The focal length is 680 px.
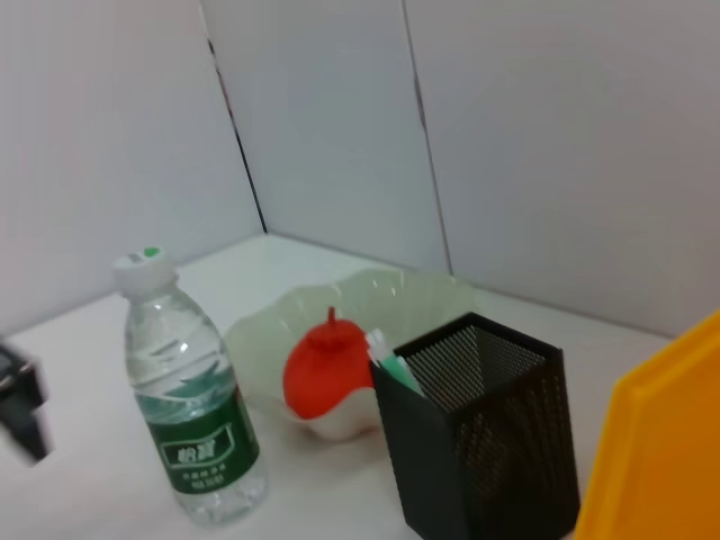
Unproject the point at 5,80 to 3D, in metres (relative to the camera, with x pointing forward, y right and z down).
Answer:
(0.782, -0.412, -0.218)

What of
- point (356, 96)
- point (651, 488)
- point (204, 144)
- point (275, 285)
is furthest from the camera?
point (204, 144)

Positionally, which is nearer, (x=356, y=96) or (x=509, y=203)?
(x=509, y=203)

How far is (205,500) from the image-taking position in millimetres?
421

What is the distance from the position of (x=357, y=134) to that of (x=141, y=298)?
0.398 meters

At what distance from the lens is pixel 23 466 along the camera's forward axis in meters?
0.552

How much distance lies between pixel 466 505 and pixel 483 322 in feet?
0.334

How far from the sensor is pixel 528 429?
0.329 m

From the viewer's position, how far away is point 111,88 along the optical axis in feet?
2.786

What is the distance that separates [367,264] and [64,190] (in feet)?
1.262

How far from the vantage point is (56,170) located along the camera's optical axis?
833 millimetres

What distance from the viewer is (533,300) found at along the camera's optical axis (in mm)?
620

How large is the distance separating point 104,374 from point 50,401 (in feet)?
0.174

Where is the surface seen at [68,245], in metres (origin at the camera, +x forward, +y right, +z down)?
(0.860, -0.375, -0.033)

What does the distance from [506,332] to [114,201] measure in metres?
0.665

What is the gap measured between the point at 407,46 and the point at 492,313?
25.2 cm

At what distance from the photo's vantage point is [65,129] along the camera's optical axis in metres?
0.829

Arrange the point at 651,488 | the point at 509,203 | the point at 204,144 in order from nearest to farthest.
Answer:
the point at 651,488 → the point at 509,203 → the point at 204,144

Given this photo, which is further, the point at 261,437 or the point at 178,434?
the point at 261,437

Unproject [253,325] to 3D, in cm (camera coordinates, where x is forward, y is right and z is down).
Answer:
(58.7, -9.8, 4.7)

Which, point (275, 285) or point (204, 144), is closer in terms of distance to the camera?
point (275, 285)

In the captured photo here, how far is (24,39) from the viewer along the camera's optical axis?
784 mm

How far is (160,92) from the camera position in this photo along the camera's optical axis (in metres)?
0.884
